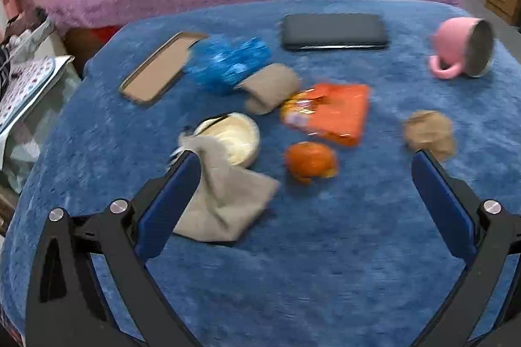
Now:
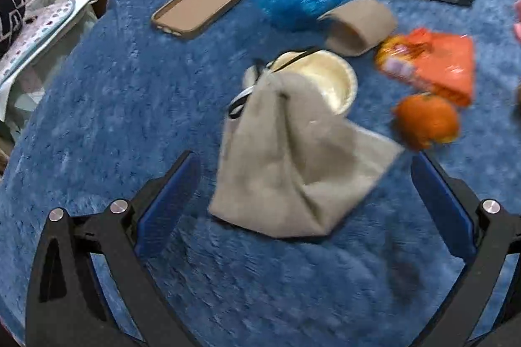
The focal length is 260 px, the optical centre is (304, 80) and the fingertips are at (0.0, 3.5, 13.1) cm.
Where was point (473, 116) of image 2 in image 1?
[361, 152]
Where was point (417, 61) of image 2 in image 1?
[313, 113]
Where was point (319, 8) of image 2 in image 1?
[236, 79]
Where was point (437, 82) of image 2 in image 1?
[327, 129]
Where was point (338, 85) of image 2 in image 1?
[248, 138]
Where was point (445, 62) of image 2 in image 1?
[337, 111]
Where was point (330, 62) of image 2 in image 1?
[241, 122]
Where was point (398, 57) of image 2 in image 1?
[298, 111]
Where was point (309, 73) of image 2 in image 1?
[229, 130]
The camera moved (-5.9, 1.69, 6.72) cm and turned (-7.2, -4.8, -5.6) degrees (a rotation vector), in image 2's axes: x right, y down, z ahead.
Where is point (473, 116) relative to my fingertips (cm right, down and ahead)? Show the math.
Match in image 1: (361, 152)
Lens distortion: too large to triangulate
Estimated depth: about 15.8 cm
Right of the camera: about 12.3 cm
Down from the camera: about 2.6 cm
Offset = (right, down, depth) - fingertips = (12.3, 2.6, 15.8) - (0.0, 3.5, 13.1) = (12.3, -0.9, 2.7) cm
Between the fingers? no
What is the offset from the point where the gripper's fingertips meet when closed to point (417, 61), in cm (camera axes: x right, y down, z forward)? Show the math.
Match in image 1: (313, 113)
Lens distortion: too large to triangulate
Estimated depth: about 18.3 cm
Right of the camera: about 8.6 cm
Down from the camera: about -1.5 cm
Offset = (right, down, depth) - fingertips = (8.6, -1.5, 18.3) - (0.0, 3.5, 13.1) = (8.6, -5.0, 5.2) cm
Between the fingers? no
